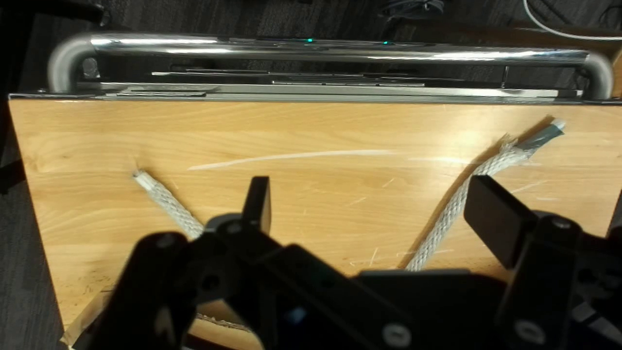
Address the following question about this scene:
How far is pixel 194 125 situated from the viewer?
37.9 centimetres

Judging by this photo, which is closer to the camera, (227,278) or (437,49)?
(227,278)

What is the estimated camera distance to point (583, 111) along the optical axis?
41.9 centimetres

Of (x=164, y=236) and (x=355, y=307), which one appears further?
(x=164, y=236)

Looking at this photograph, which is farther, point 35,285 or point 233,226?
point 35,285

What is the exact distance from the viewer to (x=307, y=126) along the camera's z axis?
39.0 cm

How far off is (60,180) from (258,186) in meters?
0.34

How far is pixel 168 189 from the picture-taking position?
399mm

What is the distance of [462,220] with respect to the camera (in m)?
0.45

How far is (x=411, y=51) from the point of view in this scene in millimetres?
399

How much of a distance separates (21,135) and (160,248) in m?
0.37

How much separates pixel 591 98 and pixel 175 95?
480mm

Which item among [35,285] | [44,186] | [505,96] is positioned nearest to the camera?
[44,186]

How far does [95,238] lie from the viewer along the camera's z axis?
41.2 cm

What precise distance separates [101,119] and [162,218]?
0.12 meters

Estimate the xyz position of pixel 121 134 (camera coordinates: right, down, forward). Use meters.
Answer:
(-0.200, -0.045, 0.375)

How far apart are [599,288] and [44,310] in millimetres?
1781

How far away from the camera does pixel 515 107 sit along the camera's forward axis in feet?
1.34

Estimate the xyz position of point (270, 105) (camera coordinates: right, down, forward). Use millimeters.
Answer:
(-45, -76, 379)

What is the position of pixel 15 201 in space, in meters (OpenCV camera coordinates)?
(-1.027, 0.086, 1.237)

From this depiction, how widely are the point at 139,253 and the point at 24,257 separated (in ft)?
5.24

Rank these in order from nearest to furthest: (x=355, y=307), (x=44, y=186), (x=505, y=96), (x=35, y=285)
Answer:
1. (x=355, y=307)
2. (x=44, y=186)
3. (x=505, y=96)
4. (x=35, y=285)

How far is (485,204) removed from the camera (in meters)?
0.15
